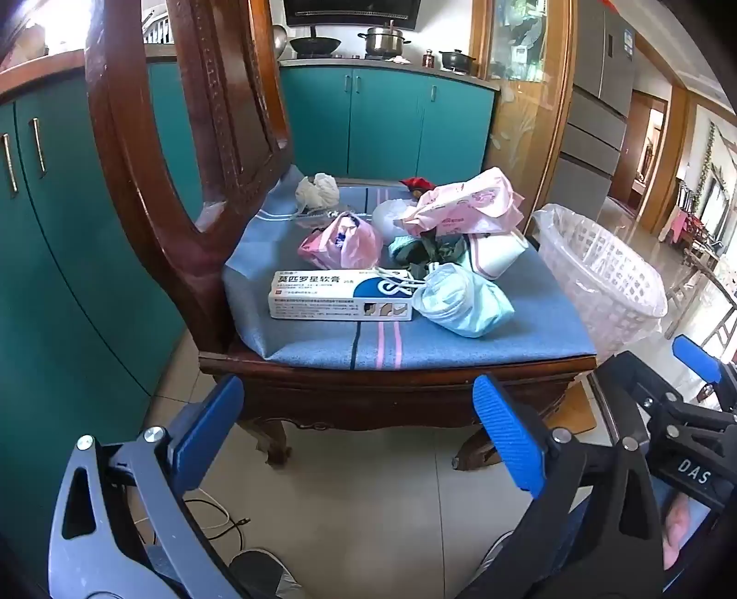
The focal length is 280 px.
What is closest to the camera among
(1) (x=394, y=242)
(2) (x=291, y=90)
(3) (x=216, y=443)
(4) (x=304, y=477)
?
(3) (x=216, y=443)

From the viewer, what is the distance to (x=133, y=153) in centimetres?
11.0

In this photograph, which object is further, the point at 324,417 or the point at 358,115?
the point at 358,115

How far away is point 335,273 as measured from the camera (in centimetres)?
27.9

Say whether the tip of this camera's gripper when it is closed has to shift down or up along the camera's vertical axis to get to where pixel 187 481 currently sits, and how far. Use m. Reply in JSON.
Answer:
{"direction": "down", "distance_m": 0.018}

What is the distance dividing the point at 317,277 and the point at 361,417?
14.8 cm

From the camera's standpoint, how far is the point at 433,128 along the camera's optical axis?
54.98 inches

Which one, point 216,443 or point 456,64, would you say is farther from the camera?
point 456,64

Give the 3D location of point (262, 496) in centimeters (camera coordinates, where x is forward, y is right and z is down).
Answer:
(44.9, -19.2, 40.4)

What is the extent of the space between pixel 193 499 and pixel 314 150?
169.5cm

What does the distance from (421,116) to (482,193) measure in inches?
58.72

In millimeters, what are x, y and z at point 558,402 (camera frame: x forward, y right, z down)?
(286, 267, 140)

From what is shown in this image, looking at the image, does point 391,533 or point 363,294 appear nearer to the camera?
point 363,294

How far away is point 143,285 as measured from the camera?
494mm

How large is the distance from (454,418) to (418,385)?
0.097 meters

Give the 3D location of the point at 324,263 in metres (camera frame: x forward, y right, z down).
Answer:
(0.294, -0.034, -0.035)

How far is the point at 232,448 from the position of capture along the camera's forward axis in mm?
517

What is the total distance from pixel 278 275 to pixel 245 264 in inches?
2.78

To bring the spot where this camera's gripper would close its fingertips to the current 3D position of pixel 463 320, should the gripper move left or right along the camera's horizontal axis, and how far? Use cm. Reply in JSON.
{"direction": "right", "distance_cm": 8.6}

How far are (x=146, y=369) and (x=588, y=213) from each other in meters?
2.521

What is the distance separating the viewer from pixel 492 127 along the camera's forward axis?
4.485ft

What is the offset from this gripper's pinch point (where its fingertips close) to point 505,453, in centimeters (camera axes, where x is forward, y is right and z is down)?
(-5.5, 5.1, 1.8)

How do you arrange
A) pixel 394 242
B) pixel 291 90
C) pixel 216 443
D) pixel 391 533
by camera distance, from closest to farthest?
pixel 216 443 < pixel 394 242 < pixel 391 533 < pixel 291 90

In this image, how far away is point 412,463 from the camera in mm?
529

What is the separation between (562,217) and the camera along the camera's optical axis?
40.9 cm

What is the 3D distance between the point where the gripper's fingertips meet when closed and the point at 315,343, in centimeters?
10.3

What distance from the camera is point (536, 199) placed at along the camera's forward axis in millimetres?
1044
